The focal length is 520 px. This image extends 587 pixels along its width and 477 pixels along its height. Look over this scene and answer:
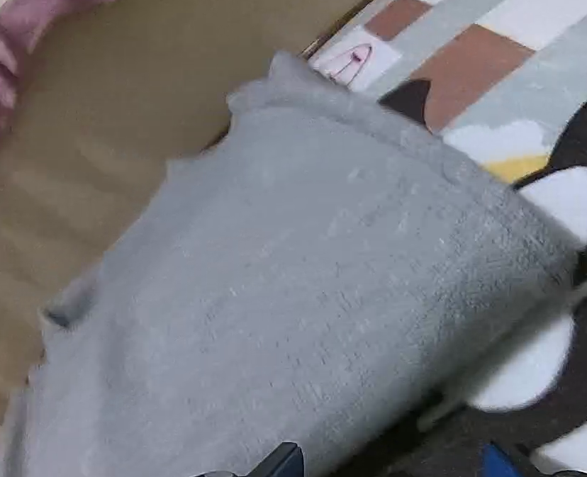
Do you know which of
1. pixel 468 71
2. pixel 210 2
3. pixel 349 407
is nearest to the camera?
pixel 349 407

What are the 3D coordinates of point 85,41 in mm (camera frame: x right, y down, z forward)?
(-189, -179, 422)

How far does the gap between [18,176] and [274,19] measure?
288 mm

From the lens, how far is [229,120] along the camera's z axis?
0.50m

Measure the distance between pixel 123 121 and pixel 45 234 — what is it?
6.03 inches

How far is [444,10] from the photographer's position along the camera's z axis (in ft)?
1.07

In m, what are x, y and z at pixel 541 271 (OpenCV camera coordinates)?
(0.075, 0.008, 0.149)

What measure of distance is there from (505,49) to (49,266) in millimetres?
498

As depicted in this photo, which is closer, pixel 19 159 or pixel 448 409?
pixel 448 409

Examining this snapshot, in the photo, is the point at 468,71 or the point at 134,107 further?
the point at 134,107

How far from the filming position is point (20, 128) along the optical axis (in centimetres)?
45.5

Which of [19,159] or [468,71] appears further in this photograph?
[19,159]

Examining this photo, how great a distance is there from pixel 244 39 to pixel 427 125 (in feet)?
0.82

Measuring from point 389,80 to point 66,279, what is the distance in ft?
1.38

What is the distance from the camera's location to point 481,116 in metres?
0.24

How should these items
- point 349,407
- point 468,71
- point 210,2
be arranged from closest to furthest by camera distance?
point 349,407, point 468,71, point 210,2

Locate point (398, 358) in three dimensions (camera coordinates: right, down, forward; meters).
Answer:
(0.033, 0.038, 0.162)

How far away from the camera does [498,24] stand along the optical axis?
0.27m

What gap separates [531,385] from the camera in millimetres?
150

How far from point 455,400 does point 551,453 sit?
0.04 meters

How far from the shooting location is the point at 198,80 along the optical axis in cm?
46.8

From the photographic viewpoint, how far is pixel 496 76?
0.813 feet

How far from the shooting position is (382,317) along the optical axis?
0.17 metres
